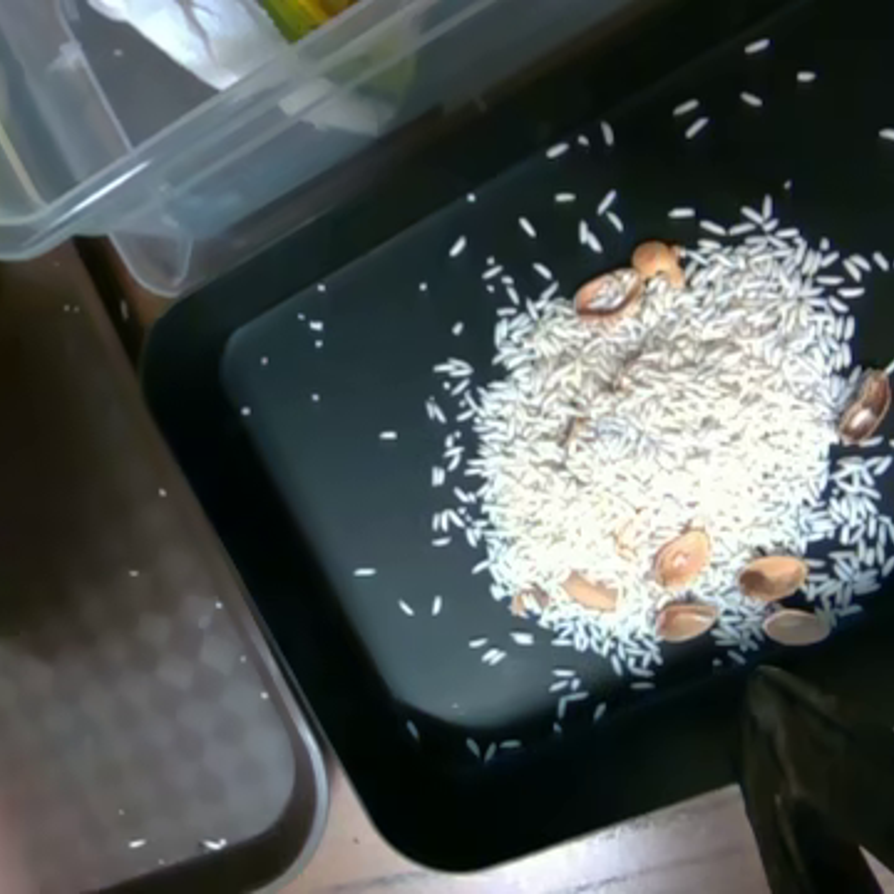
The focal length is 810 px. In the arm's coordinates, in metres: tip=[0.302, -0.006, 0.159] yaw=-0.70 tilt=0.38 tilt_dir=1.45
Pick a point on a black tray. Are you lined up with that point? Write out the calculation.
Black tray: at (286, 497)
Where the gripper would land: (445, 496)
Gap right in the picture ≈ -0.052 m
Gap up in the picture ≈ -0.003 m
Picture right, in the arm's axes = (cos(yaw), sin(yaw)) = (cos(-0.70), sin(-0.70)) = (0.765, -0.644)
Picture up, in the arm's axes = (-sin(yaw), cos(yaw)) = (0.644, 0.765)
Move = gap right · picture right + gap up · picture up = -0.052 · (0.765, -0.644) + (-0.003) · (0.644, 0.765) = (-0.042, 0.031) m
Goal = tip + move = (0.302, -0.006) + (-0.042, 0.031) = (0.260, 0.025) m
Distance to move = √((-0.042)² + 0.031²) = 0.052 m
Lined up (within 0.02 m)? 0.052 ≥ 0.02, so no
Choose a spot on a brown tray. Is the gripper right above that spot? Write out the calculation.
Brown tray: at (115, 671)
Where the gripper would land: (445, 496)
Gap right in the picture ≈ -0.118 m
Gap up in the picture ≈ -0.072 m
Picture right, in the arm's axes = (cos(yaw), sin(yaw)) = (cos(-0.70), sin(-0.70)) = (0.765, -0.644)
Picture up, in the arm's axes = (-sin(yaw), cos(yaw)) = (0.644, 0.765)
Move = gap right · picture right + gap up · picture up = -0.118 · (0.765, -0.644) + (-0.072) · (0.644, 0.765) = (-0.137, 0.021) m
Goal = tip + move = (0.302, -0.006) + (-0.137, 0.021) = (0.165, 0.015) m
Distance to move = √((-0.137)² + 0.021²) = 0.139 m
Lined up (within 0.02 m)? 0.139 ≥ 0.02, so no
